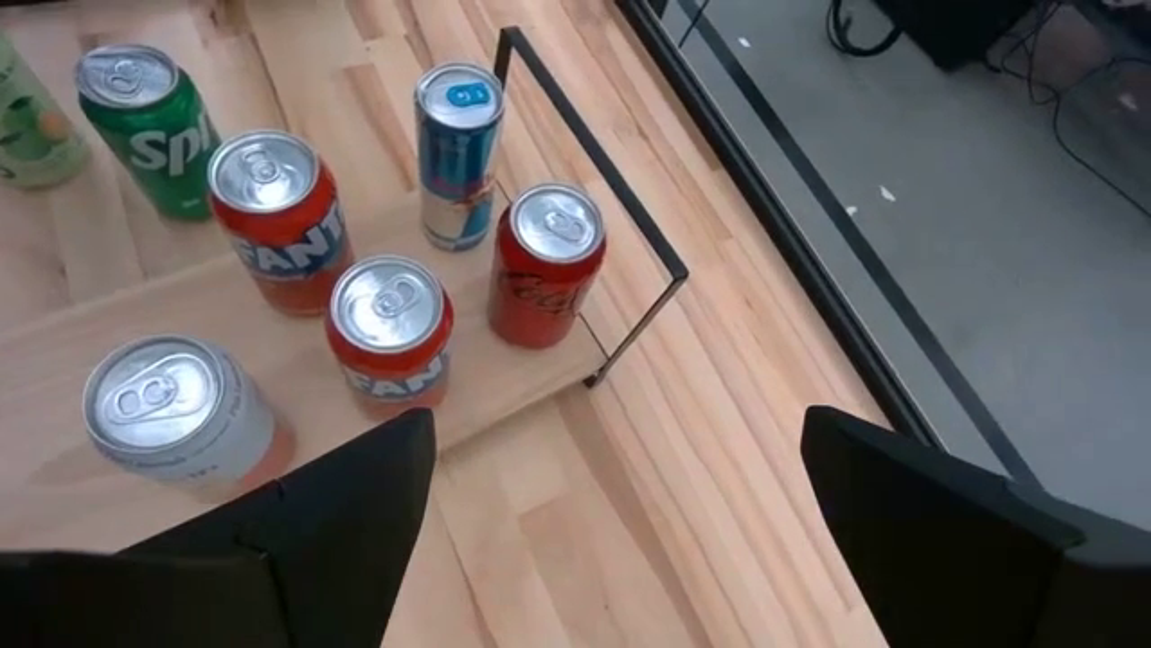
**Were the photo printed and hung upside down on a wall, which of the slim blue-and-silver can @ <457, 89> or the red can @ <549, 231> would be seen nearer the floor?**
The slim blue-and-silver can

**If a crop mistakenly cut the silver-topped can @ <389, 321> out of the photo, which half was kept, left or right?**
Right

